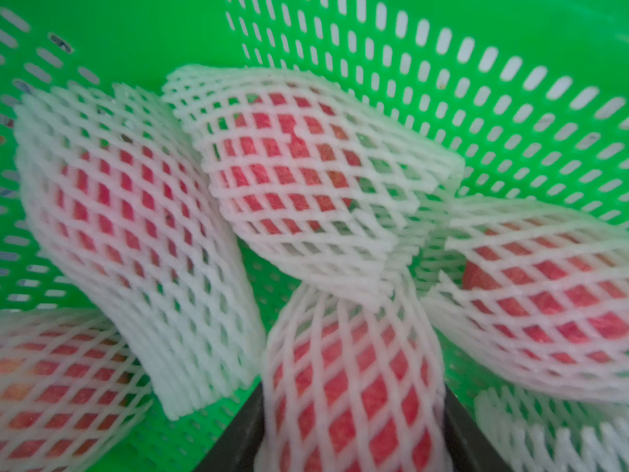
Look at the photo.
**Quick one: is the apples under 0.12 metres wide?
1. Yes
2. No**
1

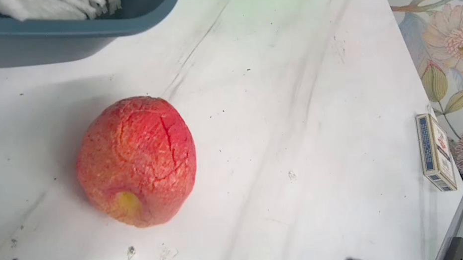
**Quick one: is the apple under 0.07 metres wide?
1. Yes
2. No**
1

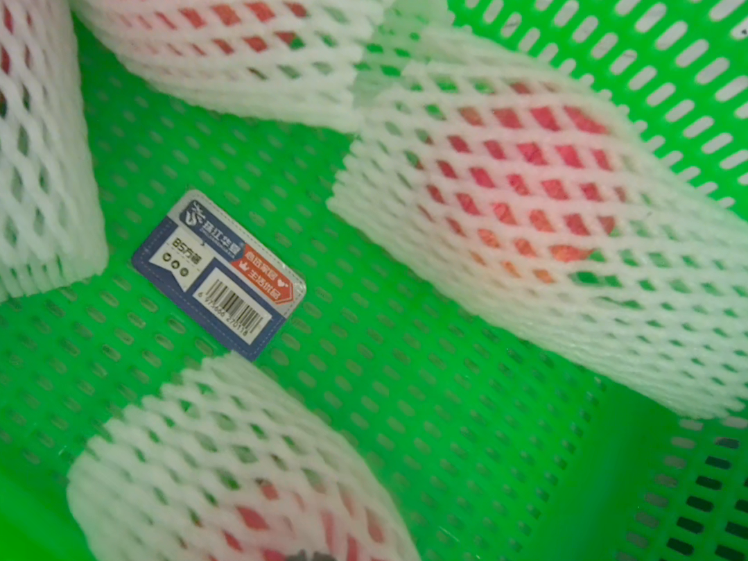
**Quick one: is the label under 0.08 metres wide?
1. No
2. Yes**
2

